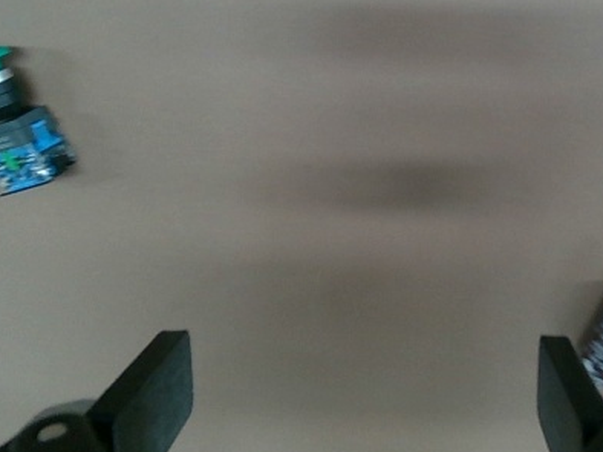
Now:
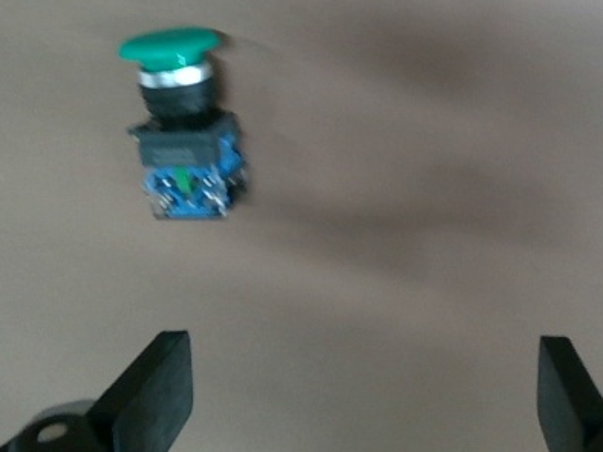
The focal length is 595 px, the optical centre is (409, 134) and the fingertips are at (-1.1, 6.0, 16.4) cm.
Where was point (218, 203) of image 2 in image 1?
[42, 172]
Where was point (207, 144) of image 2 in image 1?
[17, 129]
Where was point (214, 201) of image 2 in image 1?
[38, 172]
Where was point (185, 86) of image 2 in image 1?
out of view
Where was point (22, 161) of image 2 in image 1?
out of view
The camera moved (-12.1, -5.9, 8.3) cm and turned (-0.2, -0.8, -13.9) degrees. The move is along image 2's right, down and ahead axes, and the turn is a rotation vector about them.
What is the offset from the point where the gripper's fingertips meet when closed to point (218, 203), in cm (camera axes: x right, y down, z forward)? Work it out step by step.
In image 1: (42, 172)
Lens distortion: small
Corrected for the turn = (42, 172) rotated by (0.2, 0.8, 13.9) degrees = (55, 82)
Disparity in x = 55 - 218 = -163 px
Pixels from centre = 55 - 409 = -354 px
Depth = (focal length * move right - pixels from centre * move ahead) / disparity = (595 * (-12.1) - (-354) * 8.3) / (-163) = (-7199.5 - (-2938.2)) / (-163) = -4261.3 / (-163) = 26.1 cm
Right of the camera = (x - centre x) * depth / focal length = (218 - 409) * 26.1 / 595 = -8.4 cm
Down from the camera = (y - centre y) * depth / focal length = (203 - 134) * 26.1 / 595 = 3.0 cm
Offset = (right, down, depth) - fingertips = (-8.4, 3.0, 26.1) - (-1.1, 6.0, 16.4) = (-7.3, -3.0, 9.7) cm
Is that point where the fingertips would close? no
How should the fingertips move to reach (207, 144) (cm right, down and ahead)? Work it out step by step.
In image 1: (17, 129)
Lens distortion: small
Corrected for the turn = (17, 129) rotated by (0.2, 0.8, 13.9) degrees = (41, 35)
Disparity in x = 41 - 207 = -166 px
Pixels from centre = 41 - 409 = -368 px
Depth = (focal length * move right - pixels from centre * move ahead) / disparity = (595 * (-12.1) - (-368) * 8.3) / (-166) = (-7199.5 - (-3054.4)) / (-166) = -4145.1 / (-166) = 25.0 cm
Right of the camera = (x - centre x) * depth / focal length = (207 - 409) * 25.0 / 595 = -8.5 cm
Down from the camera = (y - centre y) * depth / focal length = (144 - 134) * 25.0 / 595 = 0.4 cm
Offset = (right, down, depth) - fingertips = (-8.5, 0.4, 25.0) - (-1.1, 6.0, 16.4) = (-7.4, -5.6, 8.6) cm
Is that point where the fingertips would close? no
